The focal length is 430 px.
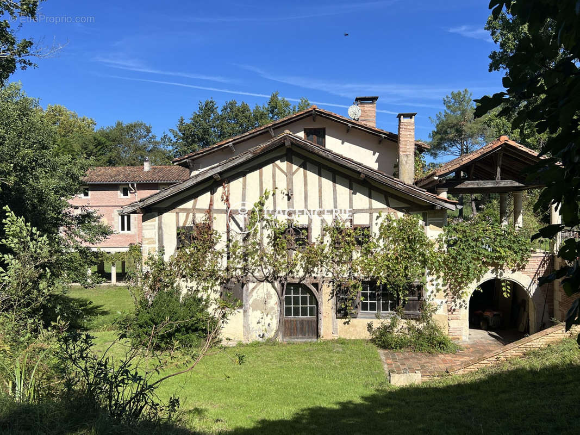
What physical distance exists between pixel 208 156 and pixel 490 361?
13.8 metres

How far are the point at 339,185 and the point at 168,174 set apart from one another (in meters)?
22.2

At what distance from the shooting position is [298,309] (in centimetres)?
1453

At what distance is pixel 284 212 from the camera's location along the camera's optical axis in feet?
47.0

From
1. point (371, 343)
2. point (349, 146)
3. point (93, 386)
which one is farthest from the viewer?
point (349, 146)

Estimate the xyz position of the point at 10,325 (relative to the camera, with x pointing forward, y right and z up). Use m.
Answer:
(6.93, -4.54, -1.75)

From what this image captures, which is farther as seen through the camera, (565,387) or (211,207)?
(211,207)

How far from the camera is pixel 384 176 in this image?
44.6 ft

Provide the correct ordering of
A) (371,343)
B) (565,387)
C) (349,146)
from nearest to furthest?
(565,387), (371,343), (349,146)

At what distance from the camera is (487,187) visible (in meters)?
14.0

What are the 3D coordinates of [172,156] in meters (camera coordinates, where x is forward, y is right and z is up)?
(56.88, -15.62, 8.06)

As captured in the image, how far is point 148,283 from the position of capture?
14141 millimetres

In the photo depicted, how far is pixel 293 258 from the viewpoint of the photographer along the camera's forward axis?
1425 centimetres

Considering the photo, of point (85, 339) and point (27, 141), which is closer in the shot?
point (85, 339)

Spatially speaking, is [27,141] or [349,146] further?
[349,146]

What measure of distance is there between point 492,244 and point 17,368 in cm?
1308

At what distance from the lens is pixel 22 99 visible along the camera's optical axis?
16.1 meters

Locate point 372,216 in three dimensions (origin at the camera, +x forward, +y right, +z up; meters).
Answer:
(14.19, 2.72, 0.03)

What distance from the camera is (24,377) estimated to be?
574 centimetres

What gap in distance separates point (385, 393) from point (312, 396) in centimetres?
159

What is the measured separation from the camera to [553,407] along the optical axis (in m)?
6.80

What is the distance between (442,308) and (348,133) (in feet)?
27.9

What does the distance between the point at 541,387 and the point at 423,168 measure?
41.9 ft
